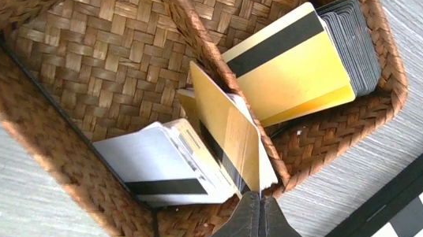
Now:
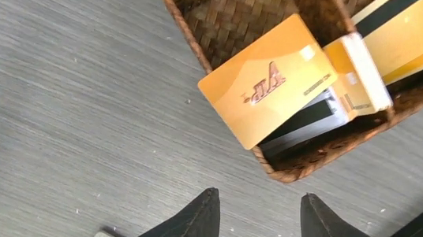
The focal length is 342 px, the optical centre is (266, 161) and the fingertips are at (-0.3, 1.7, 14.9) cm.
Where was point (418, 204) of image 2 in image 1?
[324, 226]
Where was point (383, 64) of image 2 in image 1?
[270, 104]
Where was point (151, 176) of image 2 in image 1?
out of view
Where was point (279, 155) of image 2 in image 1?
[163, 208]
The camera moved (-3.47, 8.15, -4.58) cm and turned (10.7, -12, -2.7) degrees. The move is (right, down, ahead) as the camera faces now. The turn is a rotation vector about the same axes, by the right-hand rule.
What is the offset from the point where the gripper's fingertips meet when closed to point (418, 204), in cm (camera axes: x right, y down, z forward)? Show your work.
Same point in image 1: (324, 226)
Lens distortion: small
With the camera's turn undone = (324, 226) rotated by (-10.7, 12, 2.7) degrees = (402, 307)
Disparity in y = 307 - 204 = 103 px
Pixels from centre = 307 - 161 = 146 px
Depth = (focal length * move down - pixels from centre * move ahead) / disparity = (342 * 8.15 - 146 * (-4.58)) / 103 = (2787.3 - (-668.68)) / 103 = 3455.98 / 103 = 33.6 cm
Right of the camera = (x - centre x) * depth / focal length = (418 - 266) * 33.6 / 342 = 14.9 cm
Down from the camera = (y - centre y) * depth / focal length = (204 - 161) * 33.6 / 342 = 4.2 cm
From the fingertips = (right, down, depth) - fingertips = (14.9, 4.2, 33.6) - (-0.3, 1.7, 14.9) = (15.2, 2.5, 18.7) cm
Would closing now pinch that exact spot? no
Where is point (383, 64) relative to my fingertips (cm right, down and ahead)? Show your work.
Same point in image 1: (270, 104)
Lens distortion: small
With the camera's turn undone = (270, 104) rotated by (-10.7, 12, 2.7) degrees = (344, 170)
Disparity in y = 170 - 64 = 106 px
Pixels from centre = 170 - 161 = 9 px
Depth = (focal length * move down - pixels from centre * move ahead) / disparity = (342 * 8.15 - 9 * (-4.58)) / 106 = (2787.3 - (-41.22)) / 106 = 2828.52 / 106 = 26.7 cm
Right of the camera = (x - centre x) * depth / focal length = (383 - 266) * 26.7 / 342 = 9.1 cm
Down from the camera = (y - centre y) * depth / focal length = (64 - 161) * 26.7 / 342 = -7.6 cm
From the fingertips = (right, down, depth) - fingertips = (9.1, -7.6, 26.7) - (-0.3, 1.7, 14.9) = (9.4, -9.3, 11.8) cm
Would closing now pinch that exact spot? no
